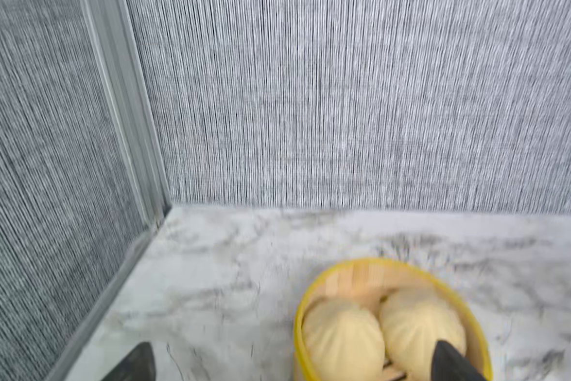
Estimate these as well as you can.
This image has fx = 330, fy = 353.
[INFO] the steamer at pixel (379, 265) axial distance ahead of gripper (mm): 197
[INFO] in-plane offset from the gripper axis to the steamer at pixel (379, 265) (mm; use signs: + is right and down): (97, 146)
